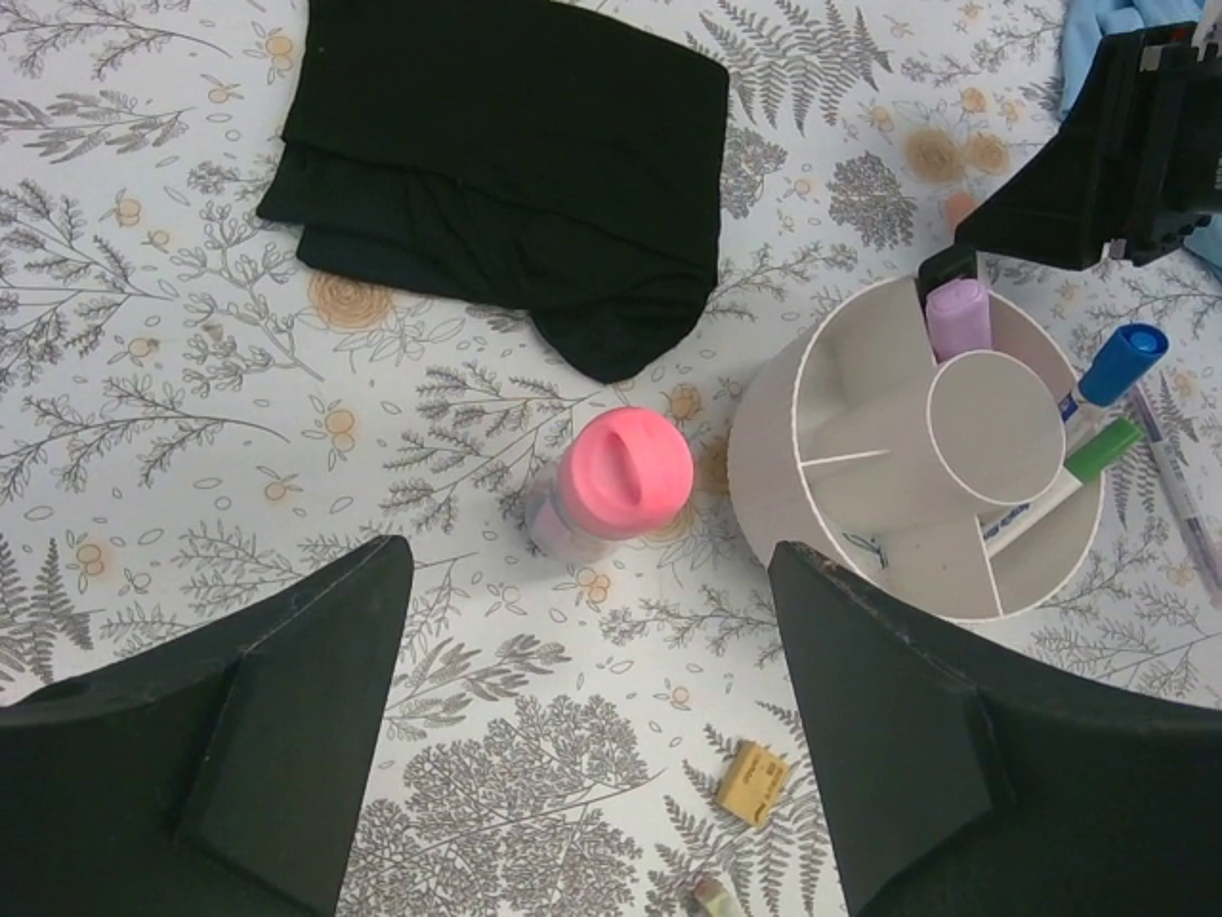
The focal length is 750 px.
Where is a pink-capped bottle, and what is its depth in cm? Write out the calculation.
Location: (617, 486)
Edges: (570, 450), (649, 529)
Size in pixels = √((649 - 570)² + (529 - 450)²) = 112 px
Physical size ≈ 3.6 cm
Distance from the camera = focal length × physical size / size in pixels = 750 × 3.6 / 112 = 24.1 cm
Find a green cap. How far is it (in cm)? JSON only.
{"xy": [1114, 440], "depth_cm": 31.0}
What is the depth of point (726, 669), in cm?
36.5
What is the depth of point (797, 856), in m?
0.35
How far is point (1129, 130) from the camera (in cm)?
32.1
